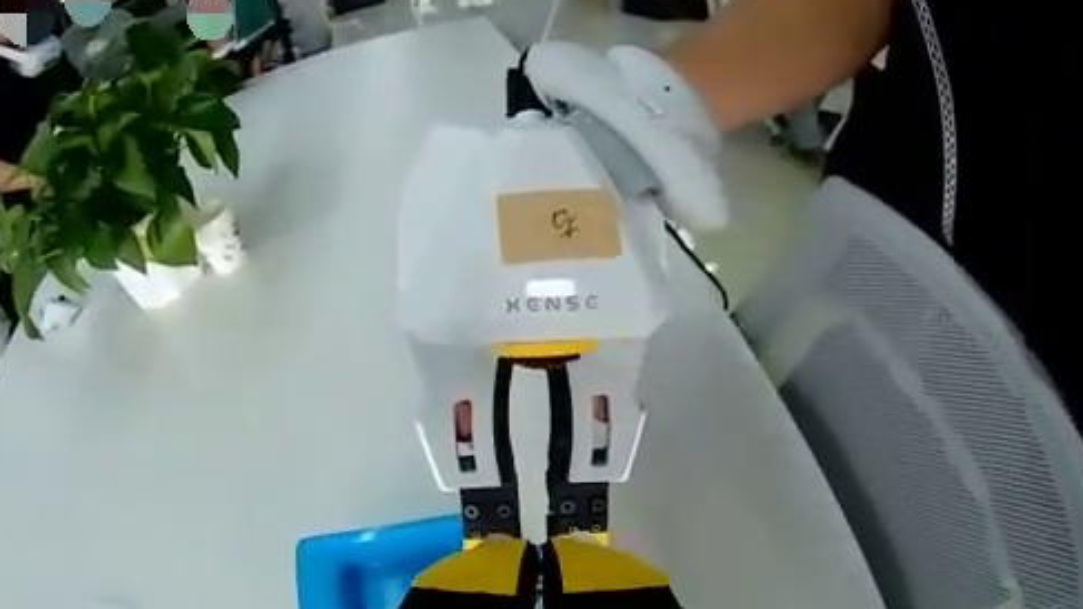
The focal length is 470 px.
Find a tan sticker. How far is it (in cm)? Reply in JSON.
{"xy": [543, 225], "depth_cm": 9.8}
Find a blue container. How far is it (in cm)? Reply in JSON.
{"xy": [356, 576], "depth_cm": 26.7}
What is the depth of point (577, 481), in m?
0.17
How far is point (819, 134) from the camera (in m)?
1.86
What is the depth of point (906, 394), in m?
0.27
